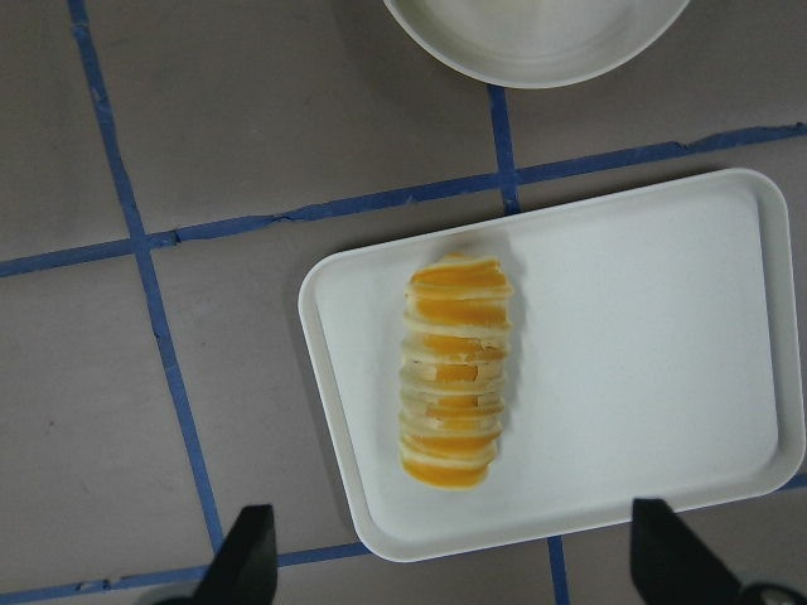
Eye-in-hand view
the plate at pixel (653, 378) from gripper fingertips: 27.8 cm
